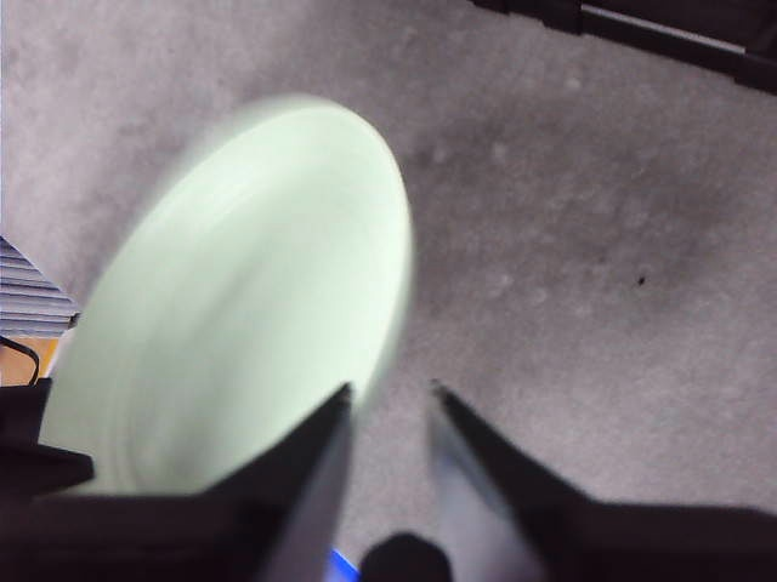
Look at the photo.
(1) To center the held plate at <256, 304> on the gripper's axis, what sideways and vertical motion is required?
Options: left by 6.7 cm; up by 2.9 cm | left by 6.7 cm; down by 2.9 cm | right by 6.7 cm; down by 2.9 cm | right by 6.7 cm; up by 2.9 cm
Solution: left by 6.7 cm; down by 2.9 cm
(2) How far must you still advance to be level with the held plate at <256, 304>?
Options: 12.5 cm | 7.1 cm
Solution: 12.5 cm
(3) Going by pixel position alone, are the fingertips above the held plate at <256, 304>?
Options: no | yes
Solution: no
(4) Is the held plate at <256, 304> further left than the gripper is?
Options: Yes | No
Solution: Yes
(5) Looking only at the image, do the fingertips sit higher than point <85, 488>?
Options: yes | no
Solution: yes
